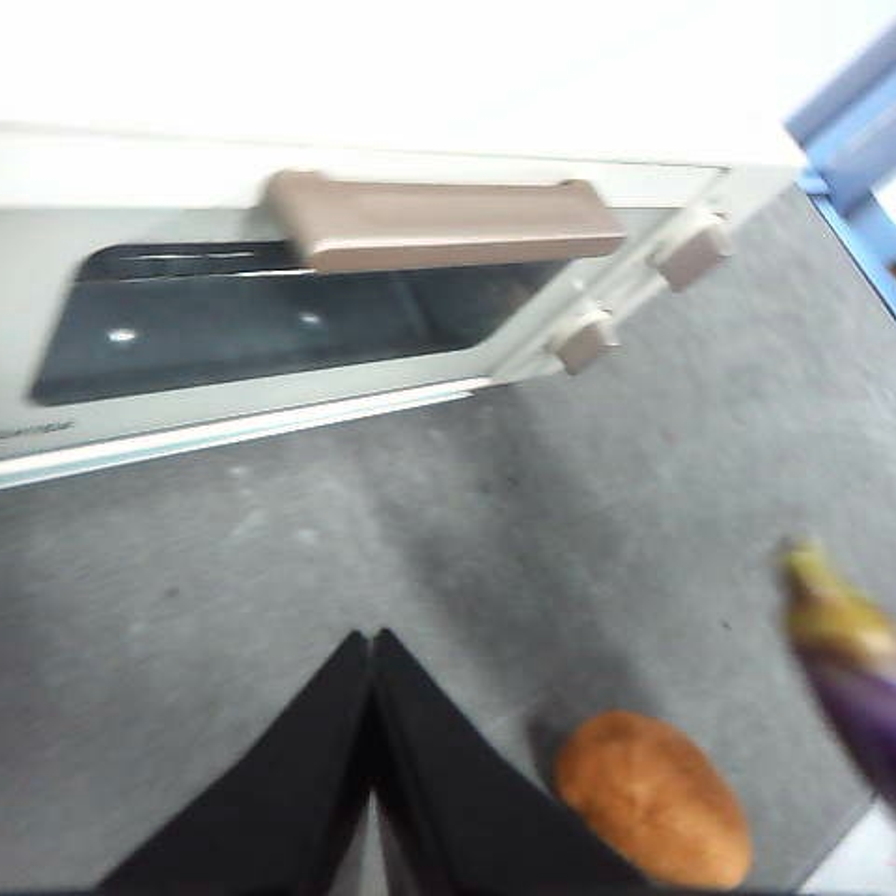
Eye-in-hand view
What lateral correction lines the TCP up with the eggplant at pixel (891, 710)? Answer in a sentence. The horizontal offset in the image from the tool tip to the eggplant at pixel (891, 710) is 15.9cm to the right.
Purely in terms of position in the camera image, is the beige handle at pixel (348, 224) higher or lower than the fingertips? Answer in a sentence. The beige handle at pixel (348, 224) is higher in the camera image.
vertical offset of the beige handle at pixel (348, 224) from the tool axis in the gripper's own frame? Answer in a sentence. For the arm to point straight at the beige handle at pixel (348, 224), its up/down shift in gripper coordinates is 4.8cm up.
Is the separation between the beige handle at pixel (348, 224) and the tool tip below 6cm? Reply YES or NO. NO
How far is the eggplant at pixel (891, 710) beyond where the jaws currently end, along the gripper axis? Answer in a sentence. Along where the gripper points, the separation between its tips and the eggplant at pixel (891, 710) is 11.4cm.
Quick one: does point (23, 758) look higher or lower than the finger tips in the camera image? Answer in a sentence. In the camera image, point (23, 758) appears lower than the finger tips.
